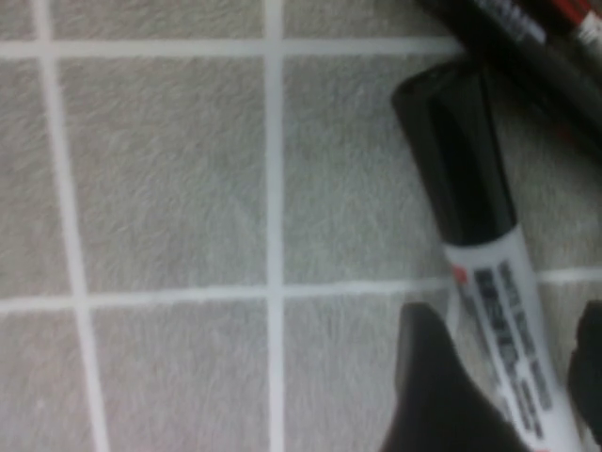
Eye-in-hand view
Do you see a pen anywhere? Yes or no?
yes
I'd like the distance from the camera to the surface at (594,136). Roughly is fine.
approximately 0.11 m
